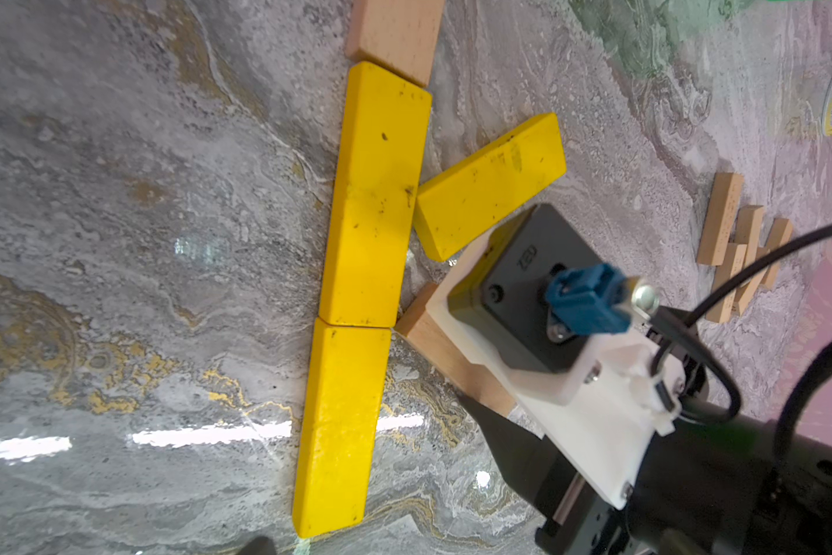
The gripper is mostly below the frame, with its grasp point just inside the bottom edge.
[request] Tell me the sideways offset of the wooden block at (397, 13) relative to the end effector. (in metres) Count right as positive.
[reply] -0.025
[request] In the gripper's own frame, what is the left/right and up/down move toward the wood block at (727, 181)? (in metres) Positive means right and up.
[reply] [0.225, 0.042]
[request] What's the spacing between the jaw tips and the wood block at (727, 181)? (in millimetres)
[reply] 373
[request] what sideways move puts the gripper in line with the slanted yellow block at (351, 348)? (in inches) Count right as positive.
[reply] -1.9
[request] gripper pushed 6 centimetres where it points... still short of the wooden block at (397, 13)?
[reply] Yep.
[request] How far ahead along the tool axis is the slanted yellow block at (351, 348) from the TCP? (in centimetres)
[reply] 7.9
